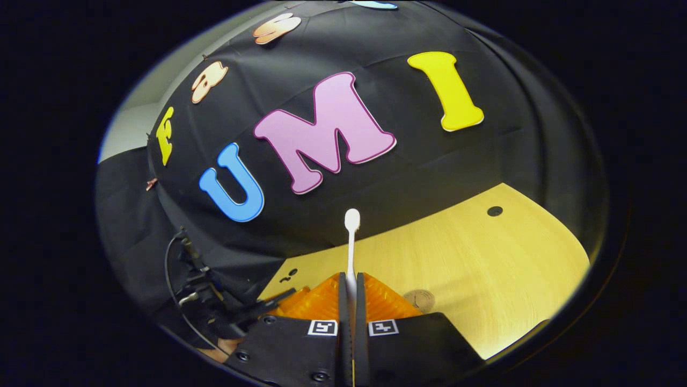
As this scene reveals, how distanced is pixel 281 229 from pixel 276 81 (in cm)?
60.5

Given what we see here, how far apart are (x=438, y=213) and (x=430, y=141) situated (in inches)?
11.60

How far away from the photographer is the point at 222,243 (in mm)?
729

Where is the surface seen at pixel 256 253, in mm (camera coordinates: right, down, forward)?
(-457, 322, 767)

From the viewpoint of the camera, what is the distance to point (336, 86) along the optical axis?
0.374 metres

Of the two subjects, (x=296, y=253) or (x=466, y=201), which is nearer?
(x=466, y=201)

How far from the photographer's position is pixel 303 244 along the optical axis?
27.68 inches

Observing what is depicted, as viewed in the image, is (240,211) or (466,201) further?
(240,211)

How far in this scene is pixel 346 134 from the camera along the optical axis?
1.452 ft

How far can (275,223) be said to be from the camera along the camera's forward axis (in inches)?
24.87

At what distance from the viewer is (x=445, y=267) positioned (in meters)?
0.347

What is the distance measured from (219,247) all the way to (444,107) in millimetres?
1214

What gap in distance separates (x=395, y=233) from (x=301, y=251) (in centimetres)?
42.8

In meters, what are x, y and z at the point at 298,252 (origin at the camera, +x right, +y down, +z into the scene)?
(-0.216, 0.286, 0.752)

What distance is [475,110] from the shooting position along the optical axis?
346 millimetres

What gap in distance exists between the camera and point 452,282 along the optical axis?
0.291 meters

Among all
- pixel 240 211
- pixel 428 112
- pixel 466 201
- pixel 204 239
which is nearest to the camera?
pixel 428 112

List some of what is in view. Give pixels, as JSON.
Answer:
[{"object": "toothbrush", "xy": [351, 242]}]
